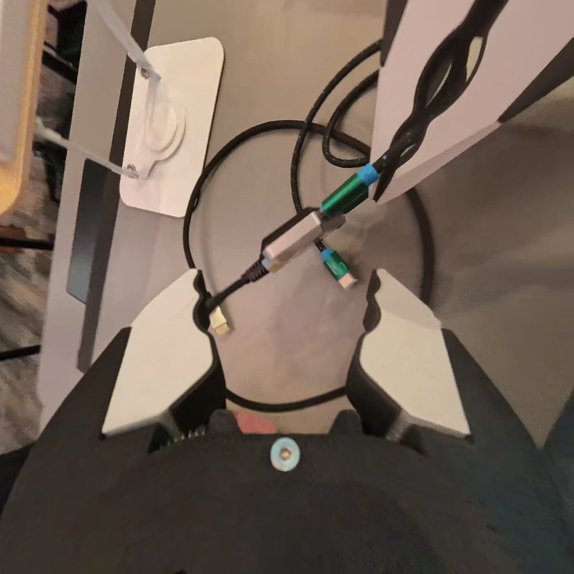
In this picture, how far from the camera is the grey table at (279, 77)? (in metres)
around 0.271 metres
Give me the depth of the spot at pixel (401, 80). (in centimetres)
around 11.2 centimetres
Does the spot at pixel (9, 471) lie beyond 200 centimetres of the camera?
no
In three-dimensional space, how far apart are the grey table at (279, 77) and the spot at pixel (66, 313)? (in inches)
around 21.7 inches
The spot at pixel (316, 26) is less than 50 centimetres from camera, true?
yes
